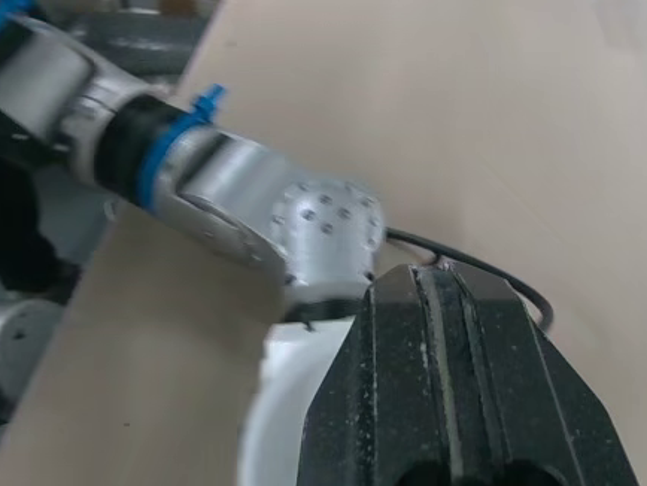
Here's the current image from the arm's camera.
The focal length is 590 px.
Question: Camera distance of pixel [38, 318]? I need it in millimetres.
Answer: 422 millimetres.

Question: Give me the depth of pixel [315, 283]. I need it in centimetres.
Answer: 25.7 centimetres.

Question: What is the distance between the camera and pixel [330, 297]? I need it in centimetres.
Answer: 25.7 centimetres.

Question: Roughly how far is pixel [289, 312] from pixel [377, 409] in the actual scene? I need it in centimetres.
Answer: 20.0 centimetres.

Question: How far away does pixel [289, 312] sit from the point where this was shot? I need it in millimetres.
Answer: 259 millimetres.

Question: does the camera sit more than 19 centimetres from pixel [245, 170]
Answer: Yep.

